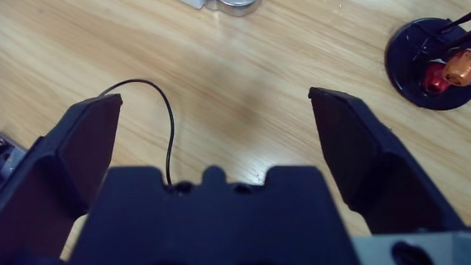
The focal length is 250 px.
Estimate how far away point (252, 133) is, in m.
0.294
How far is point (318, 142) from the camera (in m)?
0.285
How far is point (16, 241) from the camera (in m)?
0.061
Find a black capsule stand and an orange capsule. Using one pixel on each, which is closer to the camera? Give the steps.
Black capsule stand: pixel (425, 40), depth ~ 28.1 cm
Orange capsule: pixel (457, 72), depth ~ 22.0 cm
Compare the depths: 22.0 < 28.1
Closer to the camera: orange capsule
